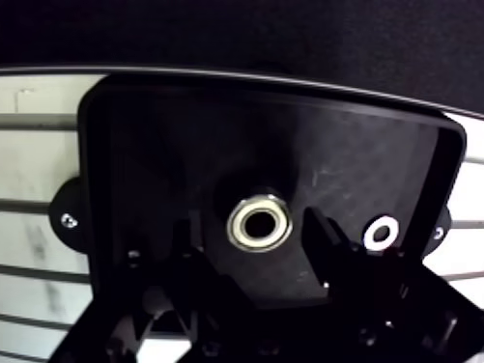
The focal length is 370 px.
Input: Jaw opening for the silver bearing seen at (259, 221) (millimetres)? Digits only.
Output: 32
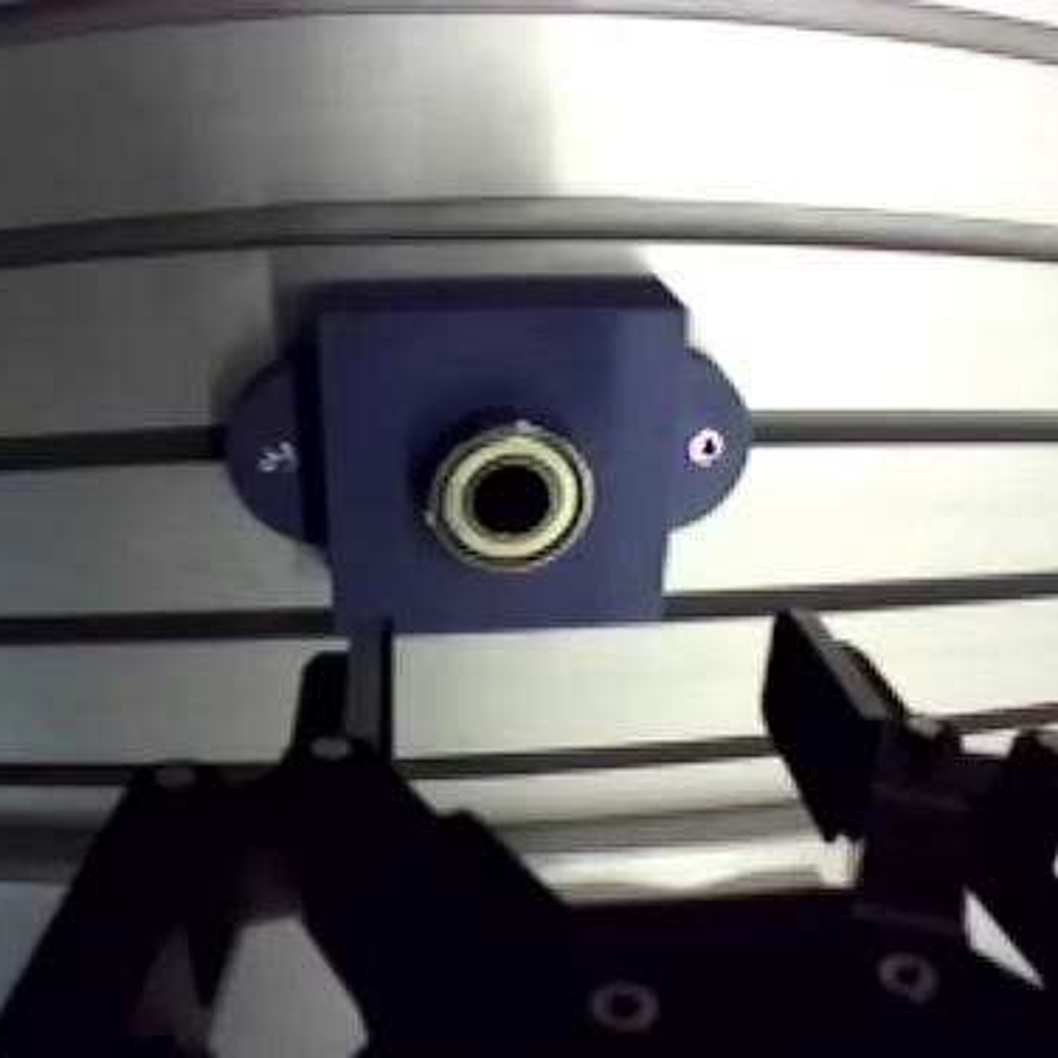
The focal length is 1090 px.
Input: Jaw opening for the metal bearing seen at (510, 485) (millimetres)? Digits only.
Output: 32
